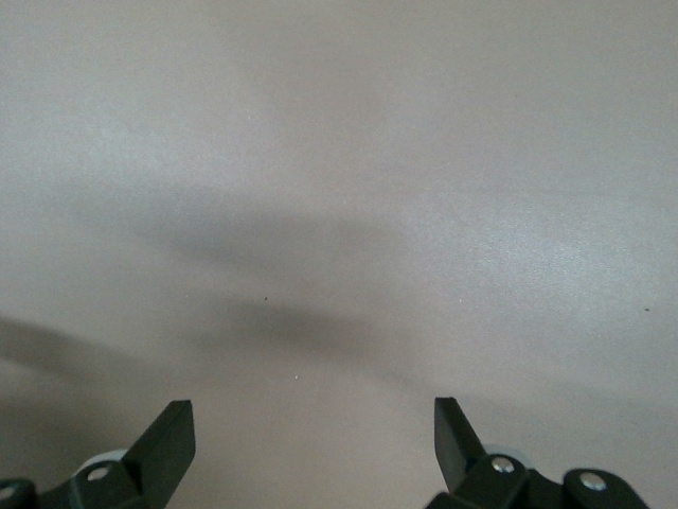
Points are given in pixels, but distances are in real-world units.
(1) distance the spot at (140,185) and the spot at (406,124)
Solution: around 189 mm
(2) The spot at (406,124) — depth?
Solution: around 266 mm
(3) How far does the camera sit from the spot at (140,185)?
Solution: around 288 mm
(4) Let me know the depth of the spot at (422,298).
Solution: around 271 mm
